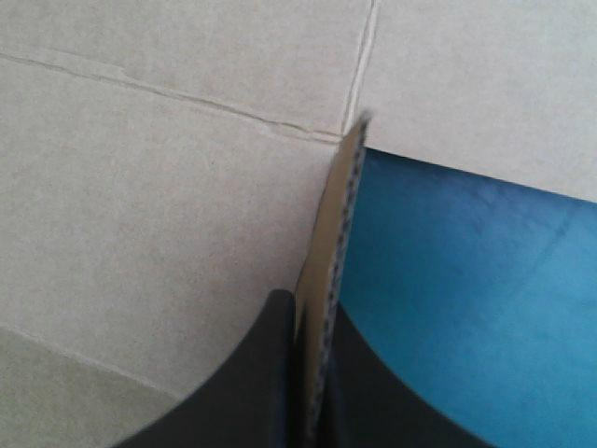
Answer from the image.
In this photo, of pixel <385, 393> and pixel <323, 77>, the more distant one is pixel <323, 77>.
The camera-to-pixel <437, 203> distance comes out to 16.9 centimetres.
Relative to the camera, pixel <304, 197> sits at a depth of 17.9 centimetres.
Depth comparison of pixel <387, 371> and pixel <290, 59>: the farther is pixel <290, 59>.
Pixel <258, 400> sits 7.1 centimetres from the camera.
